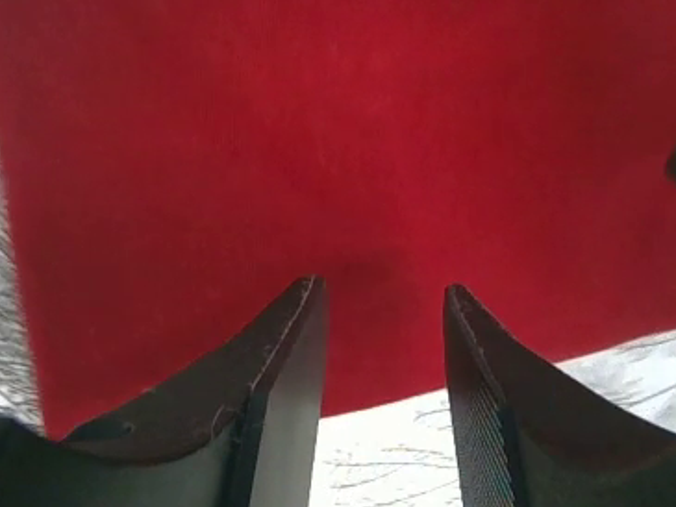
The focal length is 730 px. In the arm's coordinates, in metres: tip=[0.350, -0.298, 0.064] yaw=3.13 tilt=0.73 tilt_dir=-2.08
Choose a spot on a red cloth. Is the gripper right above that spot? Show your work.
Red cloth: pixel (382, 26)
Where the gripper would land: (325, 249)
Offset right in the picture: about 0.013 m
Offset up in the picture: about 0.053 m
Picture right, in the arm's axes = (cos(yaw), sin(yaw)) = (cos(3.13), sin(3.13)) = (-1.000, 0.012)
Picture up, in the arm's axes = (-sin(yaw), cos(yaw)) = (-0.012, -1.000)
Move = offset right * picture right + offset up * picture up = 0.013 * (-1.000, 0.012) + 0.053 * (-0.012, -1.000) = (-0.014, -0.053) m
New position = tip + move = (0.350, -0.298) + (-0.014, -0.053) = (0.336, -0.351) m
Distance to move = sqrt((-0.014)^2 + (-0.053)^2) = 0.055 m
Lined up (within 0.02 m)? 0.055 >= 0.02, so no
